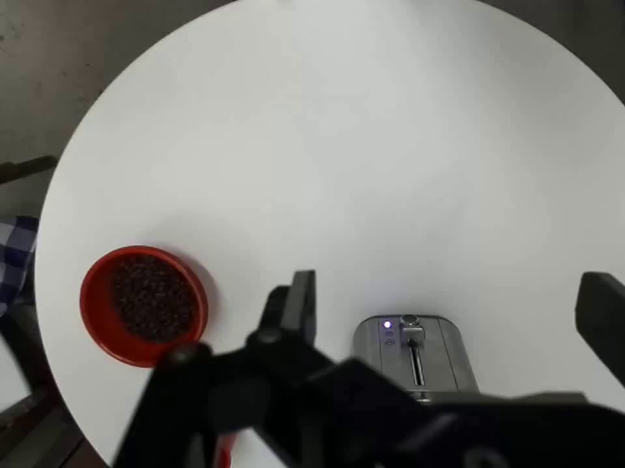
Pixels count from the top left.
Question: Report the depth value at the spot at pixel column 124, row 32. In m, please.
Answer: 1.286 m

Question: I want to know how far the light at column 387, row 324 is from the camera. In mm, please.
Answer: 628 mm

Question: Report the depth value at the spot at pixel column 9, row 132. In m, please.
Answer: 1.403 m

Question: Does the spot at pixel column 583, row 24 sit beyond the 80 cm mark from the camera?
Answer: yep

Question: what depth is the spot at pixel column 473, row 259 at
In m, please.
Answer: 0.622 m

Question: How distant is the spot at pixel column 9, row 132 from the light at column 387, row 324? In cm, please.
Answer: 127.4 cm

